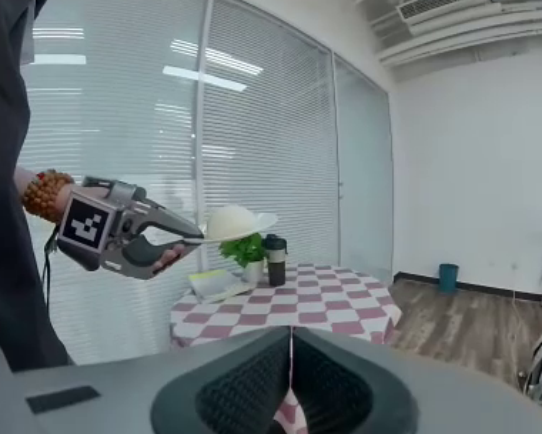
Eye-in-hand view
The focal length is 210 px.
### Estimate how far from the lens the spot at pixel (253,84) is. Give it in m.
Maybe 1.204m.

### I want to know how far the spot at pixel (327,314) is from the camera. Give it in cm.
Its depth is about 60.0cm.

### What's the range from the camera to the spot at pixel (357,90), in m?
1.852m.

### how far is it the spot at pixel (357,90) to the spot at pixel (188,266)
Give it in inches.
It's about 82.8in.

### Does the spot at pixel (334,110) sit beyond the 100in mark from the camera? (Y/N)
N

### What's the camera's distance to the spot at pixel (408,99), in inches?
Somewhere near 87.8in.

